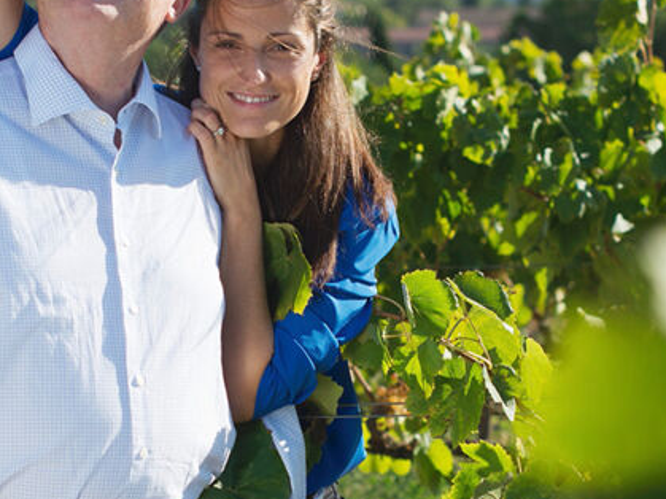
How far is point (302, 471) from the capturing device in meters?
2.33

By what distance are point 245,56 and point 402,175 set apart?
1.90 m

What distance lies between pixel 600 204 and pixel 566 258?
218 millimetres

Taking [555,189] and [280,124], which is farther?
[555,189]

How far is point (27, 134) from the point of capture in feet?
6.64

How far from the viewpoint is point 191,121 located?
2313 mm

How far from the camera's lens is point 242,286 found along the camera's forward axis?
220cm

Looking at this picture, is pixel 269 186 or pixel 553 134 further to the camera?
pixel 553 134

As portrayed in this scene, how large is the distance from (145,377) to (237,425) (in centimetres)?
38

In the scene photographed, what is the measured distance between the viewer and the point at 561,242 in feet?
13.4

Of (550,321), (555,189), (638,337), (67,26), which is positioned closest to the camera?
(638,337)

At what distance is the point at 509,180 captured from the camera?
163 inches

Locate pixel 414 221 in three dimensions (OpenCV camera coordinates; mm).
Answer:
(280, -96, 4160)

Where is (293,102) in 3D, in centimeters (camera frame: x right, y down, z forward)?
(-8, -28, 233)

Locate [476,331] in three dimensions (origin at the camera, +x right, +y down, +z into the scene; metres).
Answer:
(0.26, 0.15, 2.23)

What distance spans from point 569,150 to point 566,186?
183 mm

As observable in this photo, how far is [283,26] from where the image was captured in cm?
231

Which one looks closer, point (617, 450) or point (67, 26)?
point (617, 450)

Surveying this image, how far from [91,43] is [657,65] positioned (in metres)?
2.57

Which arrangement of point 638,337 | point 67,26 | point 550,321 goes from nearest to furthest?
1. point 638,337
2. point 67,26
3. point 550,321

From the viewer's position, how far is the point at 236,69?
7.45 feet

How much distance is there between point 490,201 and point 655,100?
66 centimetres

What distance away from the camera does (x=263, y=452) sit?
2220 mm
